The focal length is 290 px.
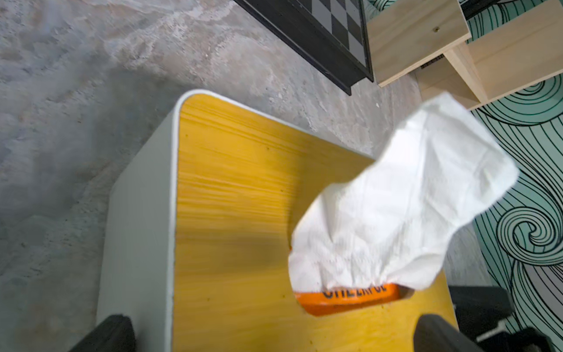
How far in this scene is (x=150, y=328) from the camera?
0.295 feet

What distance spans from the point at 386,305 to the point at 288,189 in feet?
0.261

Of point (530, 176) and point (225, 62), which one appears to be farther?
point (530, 176)

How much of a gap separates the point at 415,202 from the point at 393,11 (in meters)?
0.483

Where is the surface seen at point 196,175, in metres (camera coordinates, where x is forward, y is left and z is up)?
(0.101, 0.030, 0.000)

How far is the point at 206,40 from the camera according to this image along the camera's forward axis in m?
0.249

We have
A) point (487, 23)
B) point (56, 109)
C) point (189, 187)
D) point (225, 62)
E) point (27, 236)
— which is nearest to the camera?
point (189, 187)

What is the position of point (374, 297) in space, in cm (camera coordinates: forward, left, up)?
(14.9, -4.6, -5.6)

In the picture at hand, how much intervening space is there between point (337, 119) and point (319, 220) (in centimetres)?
26.0

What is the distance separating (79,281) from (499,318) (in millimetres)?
303

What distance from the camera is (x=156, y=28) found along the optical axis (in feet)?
0.708

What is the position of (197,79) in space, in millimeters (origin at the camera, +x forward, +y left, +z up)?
(231, 68, 73)

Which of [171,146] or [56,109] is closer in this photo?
[171,146]

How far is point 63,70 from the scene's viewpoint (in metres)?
0.164

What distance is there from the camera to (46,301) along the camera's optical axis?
13.5 cm

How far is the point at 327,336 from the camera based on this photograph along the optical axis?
0.122 metres

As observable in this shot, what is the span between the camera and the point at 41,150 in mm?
147

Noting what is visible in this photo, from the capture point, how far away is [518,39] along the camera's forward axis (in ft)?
1.788

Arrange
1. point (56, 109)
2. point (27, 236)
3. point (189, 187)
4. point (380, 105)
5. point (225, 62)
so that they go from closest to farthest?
point (189, 187) → point (27, 236) → point (56, 109) → point (225, 62) → point (380, 105)

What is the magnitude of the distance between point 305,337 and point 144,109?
0.162 meters

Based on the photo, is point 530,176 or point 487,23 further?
point 487,23

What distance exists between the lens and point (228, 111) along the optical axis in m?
0.120

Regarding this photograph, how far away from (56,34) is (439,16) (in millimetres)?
478
